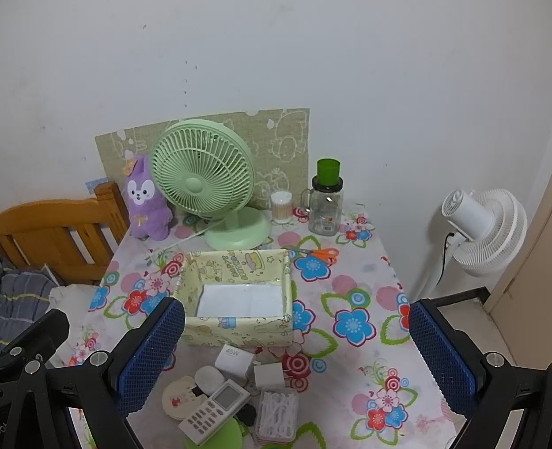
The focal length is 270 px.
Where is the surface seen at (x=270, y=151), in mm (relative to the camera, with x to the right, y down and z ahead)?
(-15, -188, 684)

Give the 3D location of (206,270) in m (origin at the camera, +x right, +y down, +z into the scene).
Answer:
(-0.138, 0.090, 0.525)

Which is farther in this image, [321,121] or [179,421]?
[321,121]

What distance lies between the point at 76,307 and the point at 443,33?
1213 millimetres

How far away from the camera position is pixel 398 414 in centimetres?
31.6

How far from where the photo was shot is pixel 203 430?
300 mm

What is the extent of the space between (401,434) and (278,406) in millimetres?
197

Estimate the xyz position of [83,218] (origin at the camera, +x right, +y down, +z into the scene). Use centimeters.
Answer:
(-63.0, -1.7, 72.8)

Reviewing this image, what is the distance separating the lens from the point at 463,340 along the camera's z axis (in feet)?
0.23

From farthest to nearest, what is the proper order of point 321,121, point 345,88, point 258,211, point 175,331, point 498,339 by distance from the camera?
point 498,339
point 258,211
point 321,121
point 345,88
point 175,331

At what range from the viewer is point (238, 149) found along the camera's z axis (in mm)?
458

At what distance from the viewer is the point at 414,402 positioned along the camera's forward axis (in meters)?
0.33

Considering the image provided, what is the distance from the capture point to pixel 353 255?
608 millimetres

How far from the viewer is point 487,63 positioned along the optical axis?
506 millimetres

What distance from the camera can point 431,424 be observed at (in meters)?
0.29

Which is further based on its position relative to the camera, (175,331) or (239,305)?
(239,305)

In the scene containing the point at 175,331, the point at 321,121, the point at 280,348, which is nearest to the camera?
the point at 175,331

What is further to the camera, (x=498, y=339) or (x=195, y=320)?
(x=498, y=339)

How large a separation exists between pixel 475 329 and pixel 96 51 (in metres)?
1.91

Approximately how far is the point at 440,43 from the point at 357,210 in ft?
1.75

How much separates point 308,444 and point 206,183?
46.6 centimetres

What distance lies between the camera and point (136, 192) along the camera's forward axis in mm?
641

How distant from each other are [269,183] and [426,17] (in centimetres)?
63.1
